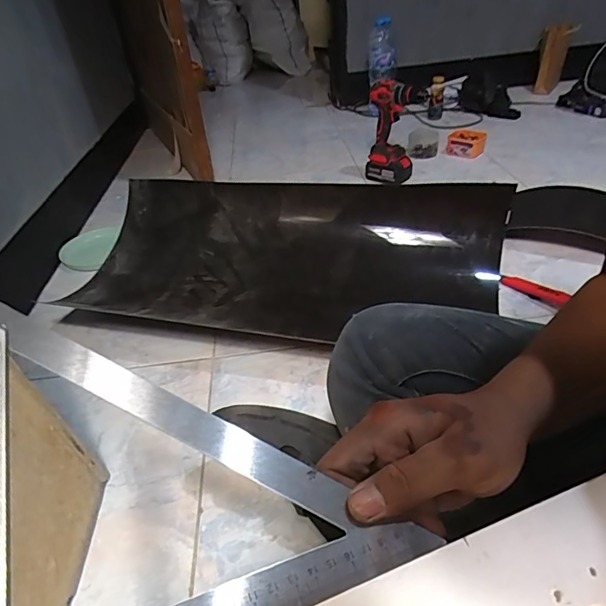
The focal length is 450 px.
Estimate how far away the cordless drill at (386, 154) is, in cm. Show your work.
Edges: (401, 83), (379, 182)
True span ~ 27.4 cm
Span in the image = sqrt((401 - 379)**2 + (182 - 83)**2) = 101 px
Depth = focal length * true span / span in the image = 450 * 27.4 / 101 = 122.1 cm
